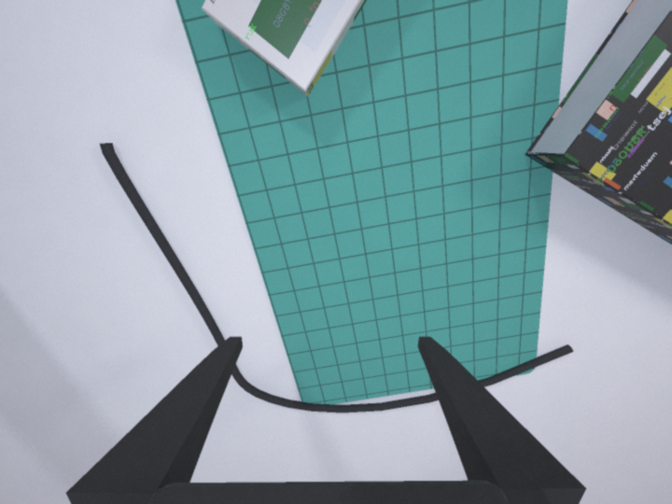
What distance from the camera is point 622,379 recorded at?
0.255 meters

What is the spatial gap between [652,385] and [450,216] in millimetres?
261

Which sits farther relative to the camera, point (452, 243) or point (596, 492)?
point (596, 492)

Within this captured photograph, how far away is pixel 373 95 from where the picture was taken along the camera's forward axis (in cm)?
16.8

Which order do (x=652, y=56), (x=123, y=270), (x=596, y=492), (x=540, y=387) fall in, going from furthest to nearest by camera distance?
(x=596, y=492), (x=540, y=387), (x=123, y=270), (x=652, y=56)

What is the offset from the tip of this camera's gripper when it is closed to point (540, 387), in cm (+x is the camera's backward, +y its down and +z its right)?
(-8.4, 6.8, 18.6)

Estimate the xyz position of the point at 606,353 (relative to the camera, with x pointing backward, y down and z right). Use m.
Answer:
(-0.243, 0.086, 0.229)

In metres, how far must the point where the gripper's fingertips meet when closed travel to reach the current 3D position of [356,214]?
0.084

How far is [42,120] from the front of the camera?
0.170 metres

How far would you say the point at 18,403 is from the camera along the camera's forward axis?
250 millimetres

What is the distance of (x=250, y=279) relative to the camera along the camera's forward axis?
21.1 centimetres

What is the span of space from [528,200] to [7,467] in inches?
20.42

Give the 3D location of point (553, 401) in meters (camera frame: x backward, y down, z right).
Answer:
(-0.263, 0.137, 0.199)

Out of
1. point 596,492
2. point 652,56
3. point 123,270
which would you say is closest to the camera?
point 652,56

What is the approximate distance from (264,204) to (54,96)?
13.2cm

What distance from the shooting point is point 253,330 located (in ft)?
0.747

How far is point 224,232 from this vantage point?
198mm

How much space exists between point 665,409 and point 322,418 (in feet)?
1.056

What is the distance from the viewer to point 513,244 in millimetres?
204

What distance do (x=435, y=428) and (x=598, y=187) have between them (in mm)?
239

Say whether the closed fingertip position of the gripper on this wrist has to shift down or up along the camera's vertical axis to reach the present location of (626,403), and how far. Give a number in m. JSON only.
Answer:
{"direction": "down", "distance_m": 0.087}

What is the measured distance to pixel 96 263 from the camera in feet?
0.669

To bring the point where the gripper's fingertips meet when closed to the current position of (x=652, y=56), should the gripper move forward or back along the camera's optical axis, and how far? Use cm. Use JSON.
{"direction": "back", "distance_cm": 3.7}

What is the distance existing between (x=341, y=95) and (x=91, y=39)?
139 millimetres

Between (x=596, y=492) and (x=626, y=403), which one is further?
(x=596, y=492)

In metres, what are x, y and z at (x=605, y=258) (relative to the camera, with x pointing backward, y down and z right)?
(-0.211, 0.004, 0.198)
